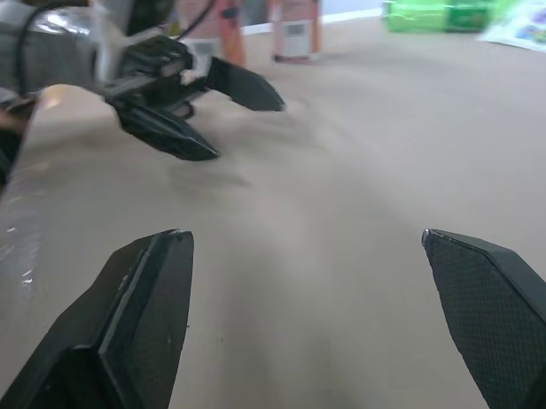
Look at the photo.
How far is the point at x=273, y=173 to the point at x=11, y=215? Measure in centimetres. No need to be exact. It comes to 17 cm.
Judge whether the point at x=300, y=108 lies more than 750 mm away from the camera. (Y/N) N
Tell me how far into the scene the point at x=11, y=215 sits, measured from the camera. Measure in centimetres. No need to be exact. Somewhere near 22 cm.
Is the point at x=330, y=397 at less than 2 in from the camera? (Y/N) N
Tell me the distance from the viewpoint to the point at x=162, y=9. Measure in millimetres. It's about 226 mm away.
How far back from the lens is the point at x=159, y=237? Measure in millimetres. Somewhere near 80 mm.
